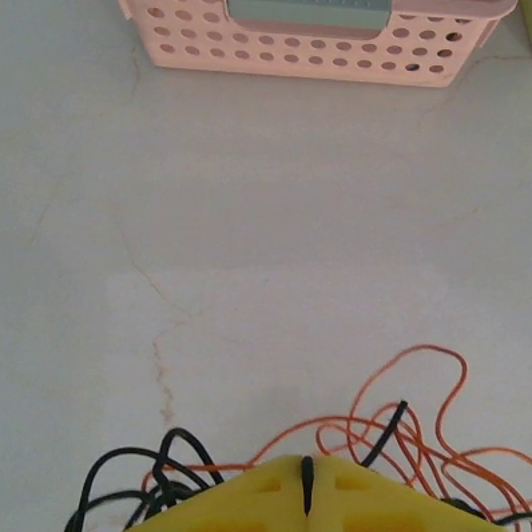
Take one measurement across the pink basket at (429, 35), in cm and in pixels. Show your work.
Physical span ≈ 19.5 cm
Edges: (138, 28), (493, 28)
Span in pixels = 493 - 138 = 355 px
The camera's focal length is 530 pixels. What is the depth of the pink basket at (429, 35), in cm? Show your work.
Depth = focal length * physical span / span in pixels = 530 * 19.5 / 355 = 29.1 cm
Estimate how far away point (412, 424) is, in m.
0.29
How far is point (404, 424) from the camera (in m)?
0.29
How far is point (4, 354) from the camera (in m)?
0.29
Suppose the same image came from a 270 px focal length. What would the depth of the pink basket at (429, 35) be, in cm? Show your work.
Depth = focal length * physical span / span in pixels = 270 * 19.5 / 355 = 14.8 cm
